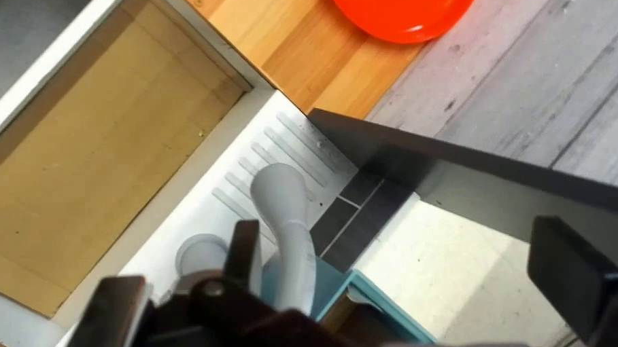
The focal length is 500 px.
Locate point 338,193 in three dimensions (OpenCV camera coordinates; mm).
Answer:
(29, 20, 489)

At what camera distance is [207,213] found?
458mm

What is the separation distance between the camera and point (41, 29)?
936mm

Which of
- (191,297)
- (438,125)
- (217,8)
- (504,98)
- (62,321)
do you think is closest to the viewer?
(191,297)

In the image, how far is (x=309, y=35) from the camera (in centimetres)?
45.5

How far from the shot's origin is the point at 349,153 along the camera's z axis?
46.2 cm

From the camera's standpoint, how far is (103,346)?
0.09m

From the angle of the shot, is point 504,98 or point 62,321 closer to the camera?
point 504,98

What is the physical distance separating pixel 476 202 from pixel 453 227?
0.15 m

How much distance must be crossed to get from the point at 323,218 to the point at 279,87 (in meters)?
0.13

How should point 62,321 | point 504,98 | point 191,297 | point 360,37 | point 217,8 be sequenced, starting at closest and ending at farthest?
point 191,297
point 504,98
point 217,8
point 360,37
point 62,321

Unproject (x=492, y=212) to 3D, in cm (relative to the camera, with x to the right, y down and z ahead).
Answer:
(11.0, 2.4, 29.8)

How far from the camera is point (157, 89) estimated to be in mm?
514

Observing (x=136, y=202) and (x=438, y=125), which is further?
(x=136, y=202)

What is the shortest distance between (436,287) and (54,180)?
15.18 inches

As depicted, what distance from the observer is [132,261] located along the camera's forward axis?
0.45 metres

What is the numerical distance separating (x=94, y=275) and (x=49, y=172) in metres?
0.11

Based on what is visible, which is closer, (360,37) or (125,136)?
(360,37)

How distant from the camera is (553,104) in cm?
31.0

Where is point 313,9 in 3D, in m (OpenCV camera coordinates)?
(0.004, -0.148, 0.451)

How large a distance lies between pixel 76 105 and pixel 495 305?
45.0cm

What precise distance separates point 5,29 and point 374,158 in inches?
32.56

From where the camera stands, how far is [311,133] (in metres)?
0.47
